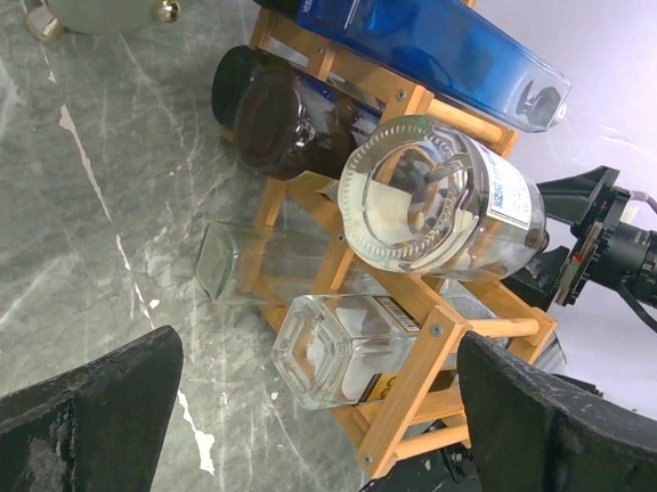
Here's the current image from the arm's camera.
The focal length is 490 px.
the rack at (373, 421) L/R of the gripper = right
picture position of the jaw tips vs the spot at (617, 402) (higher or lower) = higher
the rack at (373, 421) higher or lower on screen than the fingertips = lower
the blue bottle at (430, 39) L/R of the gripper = right
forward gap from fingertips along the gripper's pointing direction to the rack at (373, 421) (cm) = 5.1
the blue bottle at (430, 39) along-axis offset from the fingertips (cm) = 26.8
